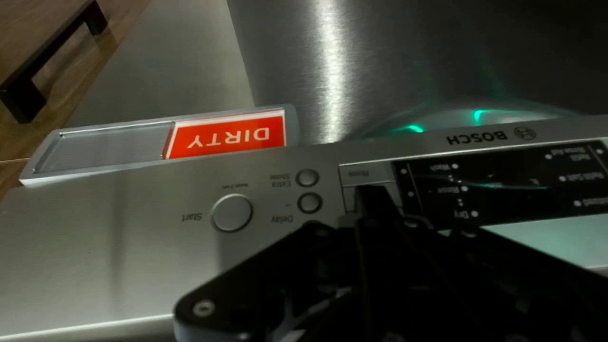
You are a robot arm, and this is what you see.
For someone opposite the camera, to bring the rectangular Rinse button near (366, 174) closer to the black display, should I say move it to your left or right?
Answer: left
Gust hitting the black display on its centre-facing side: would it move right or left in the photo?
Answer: right
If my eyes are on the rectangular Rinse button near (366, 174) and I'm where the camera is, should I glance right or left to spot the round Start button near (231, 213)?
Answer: left
